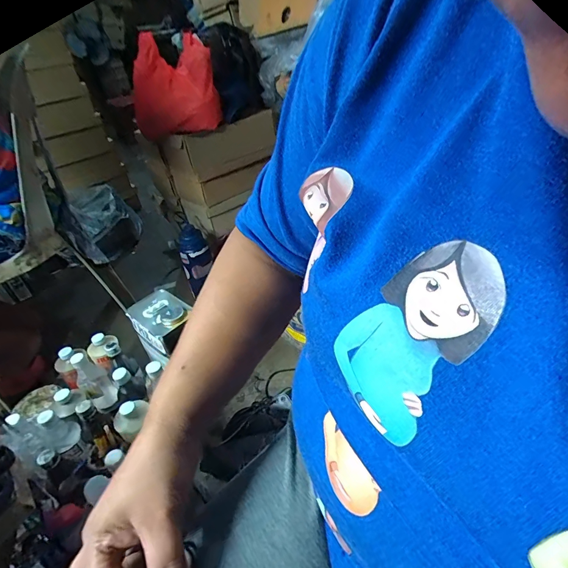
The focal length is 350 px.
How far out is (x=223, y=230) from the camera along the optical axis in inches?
44.19

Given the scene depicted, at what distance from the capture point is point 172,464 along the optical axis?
0.25m

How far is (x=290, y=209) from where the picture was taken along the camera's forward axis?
0.26 meters

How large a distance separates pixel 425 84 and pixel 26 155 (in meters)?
0.89

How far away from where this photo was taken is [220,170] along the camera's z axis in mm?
1053

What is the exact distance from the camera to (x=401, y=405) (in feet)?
0.47

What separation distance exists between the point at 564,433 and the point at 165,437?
23.8 cm

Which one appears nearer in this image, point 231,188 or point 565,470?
point 565,470

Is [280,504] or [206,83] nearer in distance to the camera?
[280,504]

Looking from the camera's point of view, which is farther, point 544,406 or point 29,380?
point 29,380

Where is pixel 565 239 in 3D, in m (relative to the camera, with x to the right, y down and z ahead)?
(0.091, -0.015, 0.115)

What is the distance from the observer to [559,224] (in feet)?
0.38

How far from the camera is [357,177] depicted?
18.9cm

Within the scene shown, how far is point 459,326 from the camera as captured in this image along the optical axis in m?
0.14

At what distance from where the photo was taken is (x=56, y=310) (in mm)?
1370

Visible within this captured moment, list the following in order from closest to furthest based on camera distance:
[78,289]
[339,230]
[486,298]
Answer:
1. [486,298]
2. [339,230]
3. [78,289]

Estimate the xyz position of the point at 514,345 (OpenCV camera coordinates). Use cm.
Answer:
(8.0, 2.2, 12.3)

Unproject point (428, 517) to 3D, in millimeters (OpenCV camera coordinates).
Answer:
(59, 95, 143)

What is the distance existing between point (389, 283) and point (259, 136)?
1101 millimetres

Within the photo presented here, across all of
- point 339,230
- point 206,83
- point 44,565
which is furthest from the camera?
point 206,83

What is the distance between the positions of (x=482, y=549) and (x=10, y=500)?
1.583 ft

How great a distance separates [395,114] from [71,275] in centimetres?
157.3
